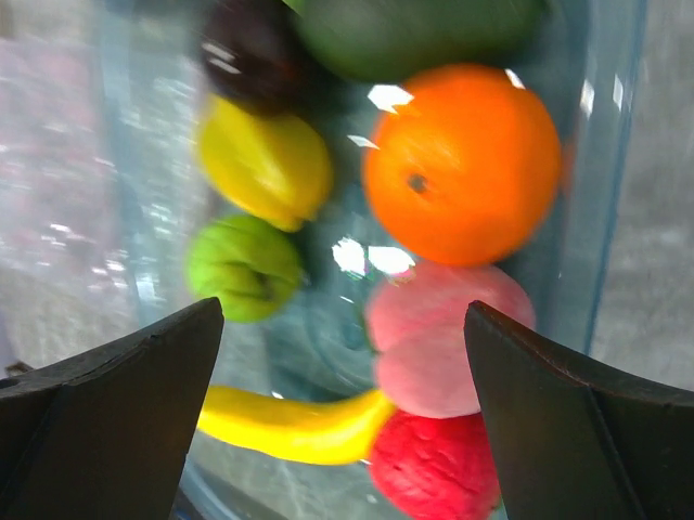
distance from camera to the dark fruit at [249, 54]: 0.19 m
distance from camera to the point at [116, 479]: 0.09 m
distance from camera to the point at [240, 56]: 0.20 m
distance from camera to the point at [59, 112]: 0.40 m
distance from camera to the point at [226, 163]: 0.22 m
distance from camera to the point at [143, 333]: 0.11 m
